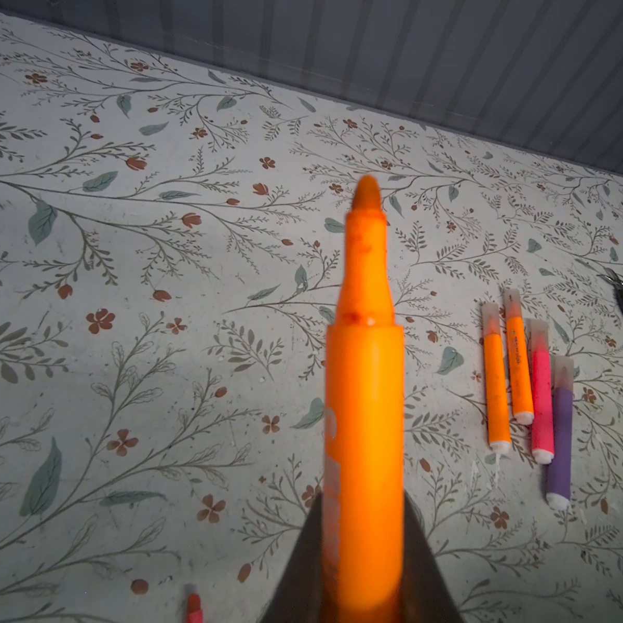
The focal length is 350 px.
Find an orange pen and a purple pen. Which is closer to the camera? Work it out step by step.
Orange pen: pixel (363, 459), depth ≈ 5.9 cm
Purple pen: pixel (560, 470), depth ≈ 26.7 cm
Depths: 5.9 < 26.7
Closer to the camera: orange pen
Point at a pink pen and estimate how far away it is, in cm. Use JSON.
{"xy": [542, 433], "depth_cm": 28.0}
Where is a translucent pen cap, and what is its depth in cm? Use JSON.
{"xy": [490, 310], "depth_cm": 33.9}
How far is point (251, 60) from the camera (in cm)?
45.9
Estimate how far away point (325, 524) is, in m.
0.06
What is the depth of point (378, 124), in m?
0.47
